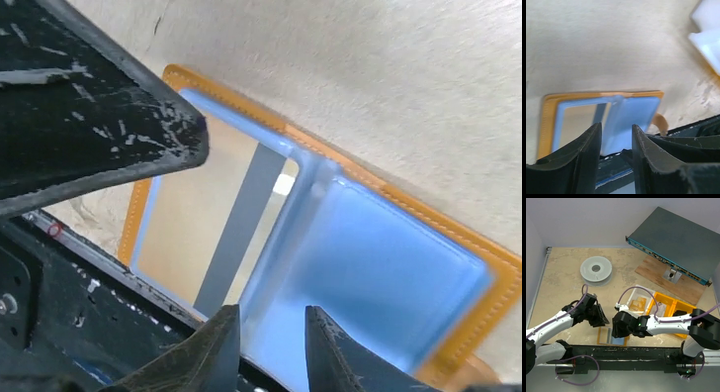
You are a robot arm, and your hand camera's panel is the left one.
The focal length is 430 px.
In this picture, the card holder at pixel (372,266) is left of the gripper or right? Reply in plain English.

To reach the card holder at pixel (372,266), the hand has to go right.

Tell me the distance from the camera to the card holder at pixel (372,266). No need to be exact. Reply in plain English.

Seen from the camera, the card holder at pixel (372,266) lies at a depth of 15 cm.

